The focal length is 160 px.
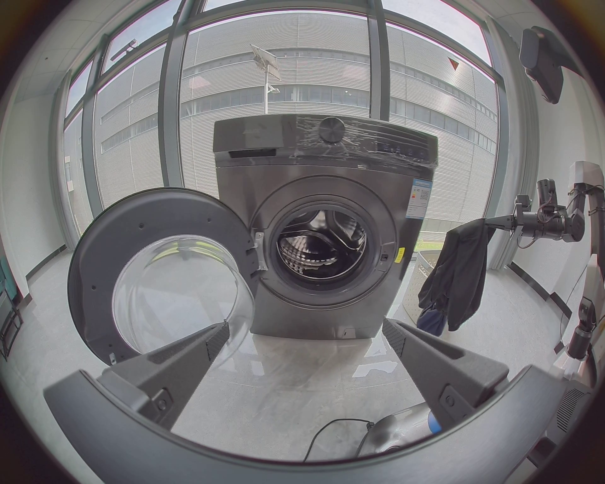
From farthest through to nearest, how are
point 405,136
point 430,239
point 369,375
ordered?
1. point 430,239
2. point 369,375
3. point 405,136

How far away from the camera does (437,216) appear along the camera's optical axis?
120.2 centimetres

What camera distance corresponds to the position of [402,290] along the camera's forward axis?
3.209ft

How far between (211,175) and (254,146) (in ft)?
3.249

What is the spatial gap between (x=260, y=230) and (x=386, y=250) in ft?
1.240

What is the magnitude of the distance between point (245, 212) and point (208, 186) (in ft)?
3.208

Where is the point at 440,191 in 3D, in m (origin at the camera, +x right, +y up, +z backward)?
(1.169, 0.425, -1.096)

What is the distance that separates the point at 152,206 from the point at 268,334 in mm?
686

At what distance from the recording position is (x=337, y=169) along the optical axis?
0.365 metres

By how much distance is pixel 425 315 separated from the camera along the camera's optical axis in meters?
0.594

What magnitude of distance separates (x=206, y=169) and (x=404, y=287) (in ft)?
5.513

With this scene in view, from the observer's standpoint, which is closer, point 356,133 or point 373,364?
point 356,133

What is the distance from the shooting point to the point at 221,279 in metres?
0.312

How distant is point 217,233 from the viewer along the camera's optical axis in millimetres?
327

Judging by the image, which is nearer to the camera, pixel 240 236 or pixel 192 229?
pixel 192 229

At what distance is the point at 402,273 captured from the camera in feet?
1.619

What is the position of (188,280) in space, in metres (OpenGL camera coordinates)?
(-0.215, -0.074, -0.268)

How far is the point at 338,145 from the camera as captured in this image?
1.090 feet

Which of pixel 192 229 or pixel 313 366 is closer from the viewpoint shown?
pixel 192 229

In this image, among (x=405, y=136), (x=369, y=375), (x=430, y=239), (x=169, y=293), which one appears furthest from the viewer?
(x=430, y=239)

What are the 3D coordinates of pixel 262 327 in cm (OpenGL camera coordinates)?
(-17.1, -37.6, -65.5)

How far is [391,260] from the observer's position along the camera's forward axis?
47.4cm

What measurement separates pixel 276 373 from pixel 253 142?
78.5 centimetres
